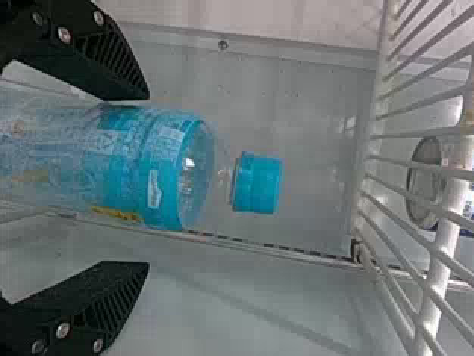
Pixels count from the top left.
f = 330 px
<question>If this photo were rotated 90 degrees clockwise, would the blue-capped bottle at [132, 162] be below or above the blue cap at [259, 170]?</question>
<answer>Above</answer>
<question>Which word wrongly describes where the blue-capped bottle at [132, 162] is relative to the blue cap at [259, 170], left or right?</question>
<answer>Right</answer>
